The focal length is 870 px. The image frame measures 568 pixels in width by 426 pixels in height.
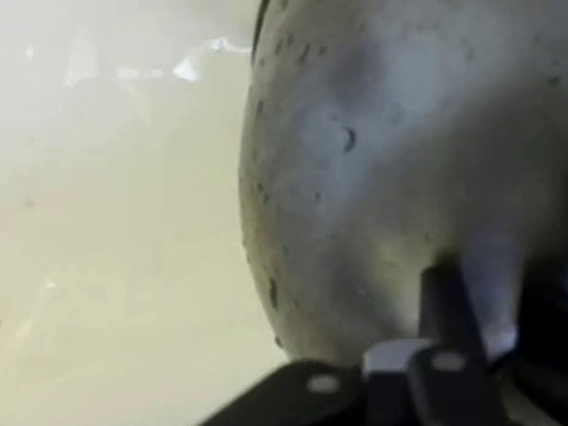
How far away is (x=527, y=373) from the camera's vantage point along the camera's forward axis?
12.3cm

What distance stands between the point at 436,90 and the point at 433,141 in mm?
10

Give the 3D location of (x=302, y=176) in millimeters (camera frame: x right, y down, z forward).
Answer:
(4, -8, 187)

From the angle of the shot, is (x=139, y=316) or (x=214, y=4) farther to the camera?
(x=139, y=316)

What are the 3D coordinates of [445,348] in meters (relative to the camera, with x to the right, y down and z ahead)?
(0.024, 0.020, 0.125)

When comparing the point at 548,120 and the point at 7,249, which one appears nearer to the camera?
the point at 548,120

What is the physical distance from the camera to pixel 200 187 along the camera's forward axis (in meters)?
0.324

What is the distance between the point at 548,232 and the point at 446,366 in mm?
54

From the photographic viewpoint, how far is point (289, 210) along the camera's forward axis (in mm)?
191

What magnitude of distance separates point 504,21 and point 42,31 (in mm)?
168

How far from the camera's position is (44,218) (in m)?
0.340

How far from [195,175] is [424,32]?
161mm

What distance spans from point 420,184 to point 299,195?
3.0 centimetres

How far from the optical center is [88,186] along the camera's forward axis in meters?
0.328

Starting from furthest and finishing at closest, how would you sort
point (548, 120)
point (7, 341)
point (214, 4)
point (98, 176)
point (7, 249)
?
1. point (7, 341)
2. point (7, 249)
3. point (98, 176)
4. point (214, 4)
5. point (548, 120)

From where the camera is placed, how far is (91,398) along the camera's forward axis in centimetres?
41.1

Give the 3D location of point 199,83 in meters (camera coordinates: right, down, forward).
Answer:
(-0.028, -0.043, 0.292)

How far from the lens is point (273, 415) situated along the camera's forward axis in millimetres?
112

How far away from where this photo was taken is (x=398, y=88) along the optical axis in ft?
0.565

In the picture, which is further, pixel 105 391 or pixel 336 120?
pixel 105 391

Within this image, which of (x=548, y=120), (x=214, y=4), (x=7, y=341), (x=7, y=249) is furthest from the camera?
(x=7, y=341)

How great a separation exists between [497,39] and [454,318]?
2.29 inches

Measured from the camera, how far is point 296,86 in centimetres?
19.0
